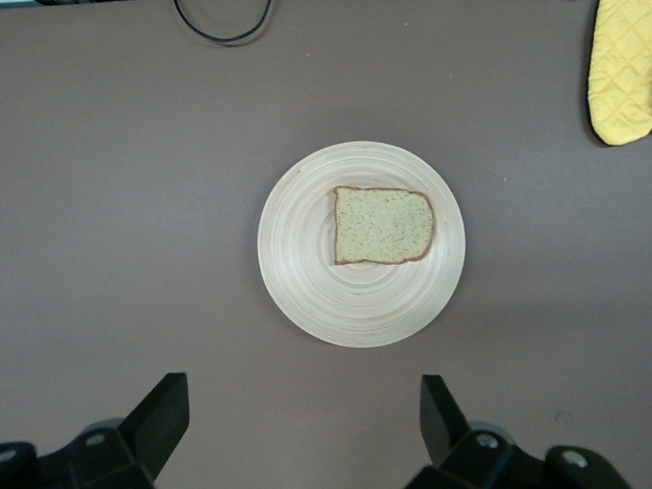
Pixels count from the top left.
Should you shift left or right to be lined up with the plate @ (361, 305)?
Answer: right
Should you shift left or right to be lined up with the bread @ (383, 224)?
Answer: right
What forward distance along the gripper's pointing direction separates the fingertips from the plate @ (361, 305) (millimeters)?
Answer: 435 mm
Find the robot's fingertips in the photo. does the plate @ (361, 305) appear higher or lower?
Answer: higher
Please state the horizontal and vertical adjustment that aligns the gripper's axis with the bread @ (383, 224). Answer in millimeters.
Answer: 89 mm to the right; 61 mm up
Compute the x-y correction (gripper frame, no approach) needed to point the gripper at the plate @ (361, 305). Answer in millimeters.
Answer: 58 mm to the right; 62 mm down
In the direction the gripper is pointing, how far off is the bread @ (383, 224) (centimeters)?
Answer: 42.1 cm
